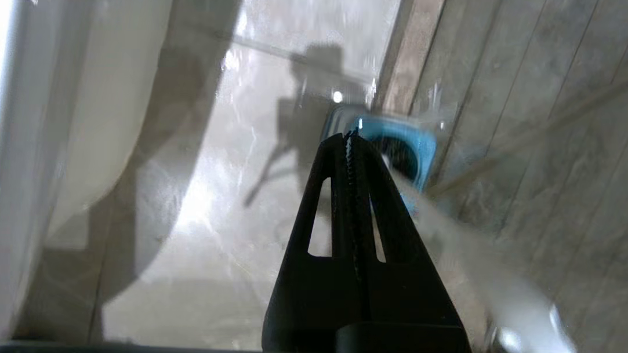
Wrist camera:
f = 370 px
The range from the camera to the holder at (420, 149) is 16.6 in.
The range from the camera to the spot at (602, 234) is 26.9 in.
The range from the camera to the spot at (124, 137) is 20.8 in.
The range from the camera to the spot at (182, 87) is 21.1 in.
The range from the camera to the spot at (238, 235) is 24.1 in.
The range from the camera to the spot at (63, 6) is 5.5 in.
